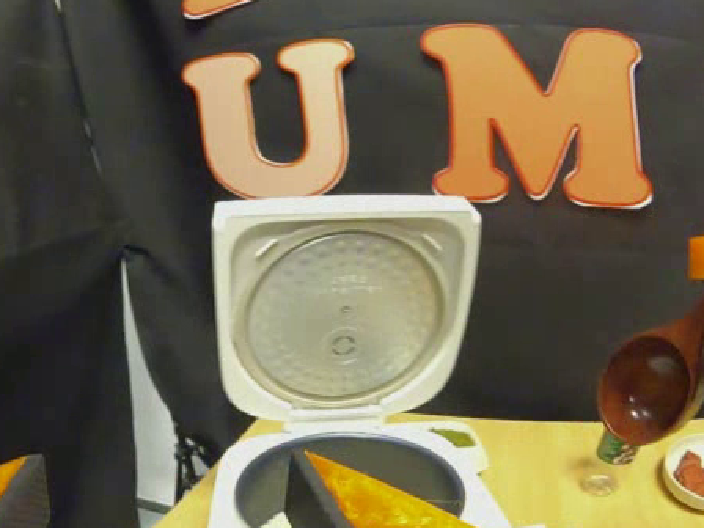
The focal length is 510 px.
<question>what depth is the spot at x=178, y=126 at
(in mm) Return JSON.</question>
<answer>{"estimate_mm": 929}</answer>
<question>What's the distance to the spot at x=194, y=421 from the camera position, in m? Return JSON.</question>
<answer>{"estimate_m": 1.156}</answer>
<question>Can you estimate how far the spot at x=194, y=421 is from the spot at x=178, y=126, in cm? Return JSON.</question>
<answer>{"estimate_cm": 80.4}</answer>
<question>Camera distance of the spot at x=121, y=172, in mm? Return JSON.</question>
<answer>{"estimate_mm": 961}</answer>
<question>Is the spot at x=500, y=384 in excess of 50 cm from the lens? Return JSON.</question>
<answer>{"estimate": true}</answer>
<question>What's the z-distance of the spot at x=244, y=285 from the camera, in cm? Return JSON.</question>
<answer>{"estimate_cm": 44.3}</answer>
